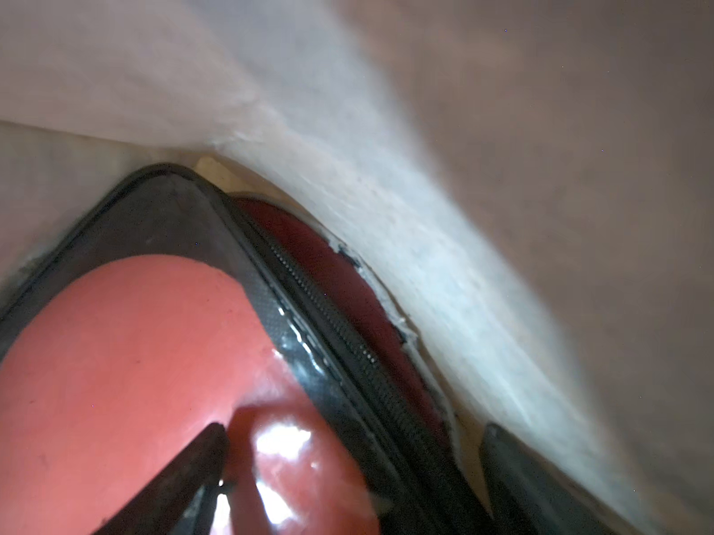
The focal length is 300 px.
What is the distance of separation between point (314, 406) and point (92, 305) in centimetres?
10.1

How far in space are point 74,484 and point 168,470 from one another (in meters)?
0.070

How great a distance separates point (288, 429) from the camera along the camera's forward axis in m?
0.088

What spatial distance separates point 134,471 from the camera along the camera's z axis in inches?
3.90

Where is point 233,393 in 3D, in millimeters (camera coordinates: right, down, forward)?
(-40, 38, 96)

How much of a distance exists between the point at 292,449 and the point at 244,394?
2.2 cm

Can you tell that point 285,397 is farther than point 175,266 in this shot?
No

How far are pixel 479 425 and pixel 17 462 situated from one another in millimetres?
168

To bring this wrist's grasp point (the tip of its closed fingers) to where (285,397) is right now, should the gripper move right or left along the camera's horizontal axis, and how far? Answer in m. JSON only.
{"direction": "left", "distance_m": 0.021}

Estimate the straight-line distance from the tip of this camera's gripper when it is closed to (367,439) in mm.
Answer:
14

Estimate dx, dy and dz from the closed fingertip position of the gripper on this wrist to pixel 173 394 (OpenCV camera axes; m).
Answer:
(-0.061, -0.010, 0.005)

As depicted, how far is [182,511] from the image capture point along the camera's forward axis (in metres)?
0.070

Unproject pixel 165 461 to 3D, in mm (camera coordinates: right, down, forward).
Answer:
(-63, 59, 97)

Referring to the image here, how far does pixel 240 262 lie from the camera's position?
0.103 meters

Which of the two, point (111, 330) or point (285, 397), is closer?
point (285, 397)

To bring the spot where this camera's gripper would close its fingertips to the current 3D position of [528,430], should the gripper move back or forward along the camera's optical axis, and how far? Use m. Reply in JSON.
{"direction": "back", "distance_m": 0.020}

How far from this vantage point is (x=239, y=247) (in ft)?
0.341

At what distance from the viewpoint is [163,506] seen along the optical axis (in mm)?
63

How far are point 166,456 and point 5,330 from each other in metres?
0.103

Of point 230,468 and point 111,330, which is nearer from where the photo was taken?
point 230,468

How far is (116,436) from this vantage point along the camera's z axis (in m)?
0.102

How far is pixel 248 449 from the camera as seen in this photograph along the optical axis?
0.090 m

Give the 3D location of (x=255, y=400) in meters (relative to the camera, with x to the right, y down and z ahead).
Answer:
(-0.032, 0.039, 0.093)

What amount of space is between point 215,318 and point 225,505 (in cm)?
5.3

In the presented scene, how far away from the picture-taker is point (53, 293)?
12.6 centimetres
